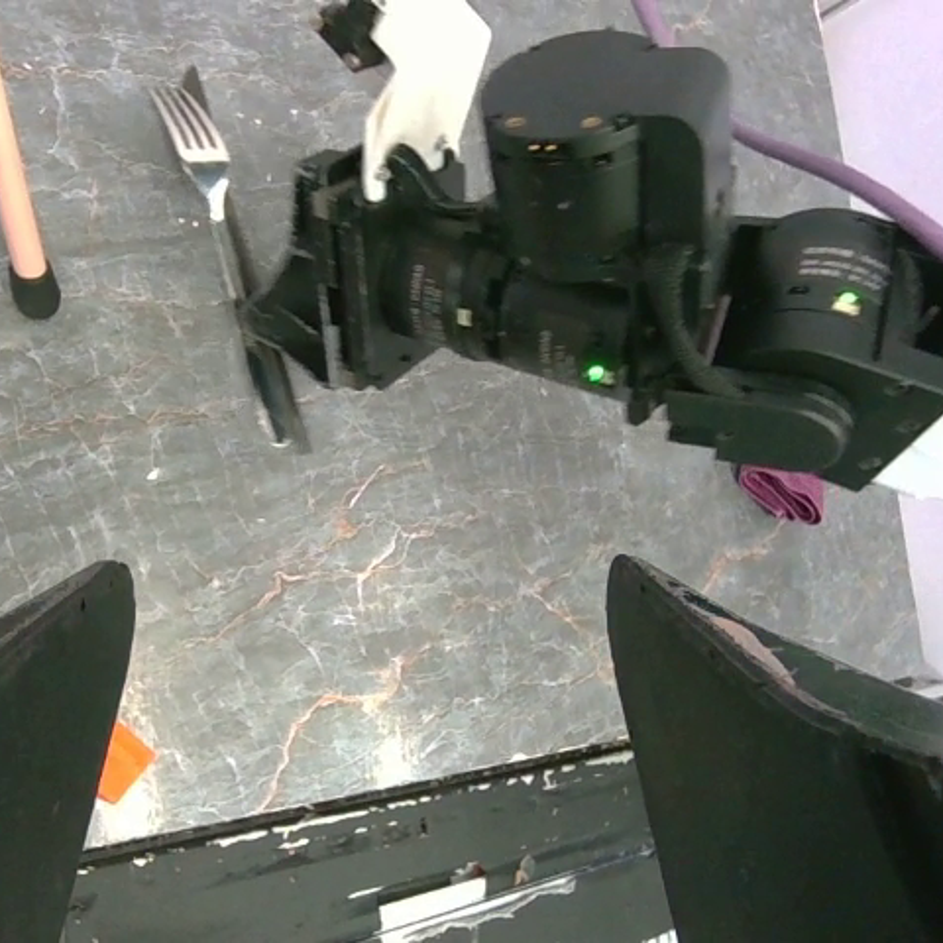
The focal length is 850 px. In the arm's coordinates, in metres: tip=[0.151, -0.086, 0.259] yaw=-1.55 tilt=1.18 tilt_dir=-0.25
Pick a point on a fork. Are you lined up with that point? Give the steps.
Fork: pixel (181, 99)
Where the gripper would land, going straight down: (41, 631)
Offset right in the image: about 0.048 m
Offset up in the image: about 0.269 m
Image right, in the arm's axes = (cos(yaw), sin(yaw)) = (cos(-1.55), sin(-1.55)) = (0.021, -1.000)
Image up, in the arm's axes = (-sin(yaw), cos(yaw)) = (1.000, 0.021)
Move = offset right * image right + offset up * image up = 0.048 * (0.021, -1.000) + 0.269 * (1.000, 0.021) = (0.270, -0.042) m
New position = tip + move = (0.151, -0.086) + (0.270, -0.042) = (0.421, -0.128) m
Distance to move = sqrt(0.270^2 + (-0.042)^2) = 0.273 m
Lined up (within 0.02 m)? 0.273 >= 0.02, so no
